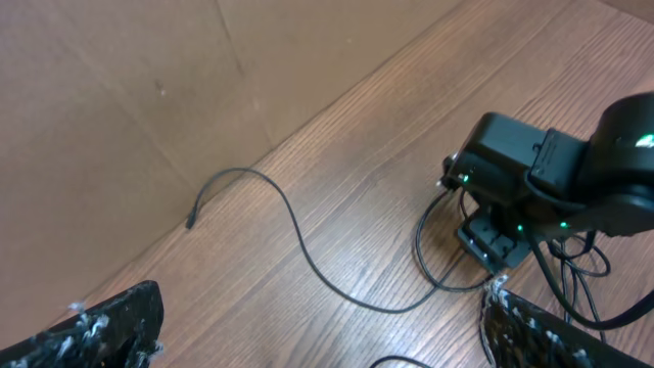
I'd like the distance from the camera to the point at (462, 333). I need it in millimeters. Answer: 441 millimeters from the camera.
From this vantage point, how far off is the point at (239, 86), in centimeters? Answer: That's 44.8 centimeters.
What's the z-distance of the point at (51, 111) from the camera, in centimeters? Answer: Estimated at 30.7 centimeters.
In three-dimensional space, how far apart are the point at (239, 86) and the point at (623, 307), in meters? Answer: The distance is about 0.596 meters.
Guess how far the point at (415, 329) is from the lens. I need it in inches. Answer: The depth is 17.6 inches.
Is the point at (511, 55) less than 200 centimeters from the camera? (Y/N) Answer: Y
